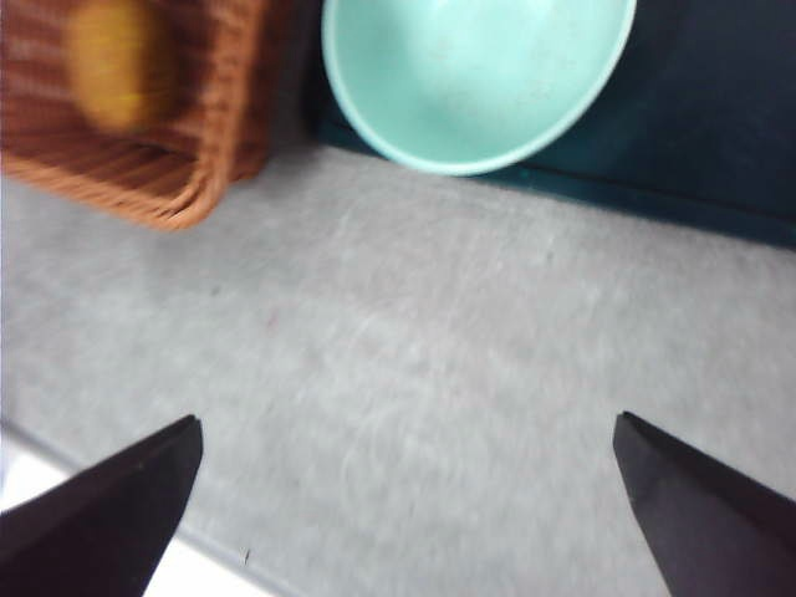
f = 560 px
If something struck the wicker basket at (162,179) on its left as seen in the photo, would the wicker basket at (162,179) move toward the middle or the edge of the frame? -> The middle.
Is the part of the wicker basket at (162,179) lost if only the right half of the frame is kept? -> Yes.
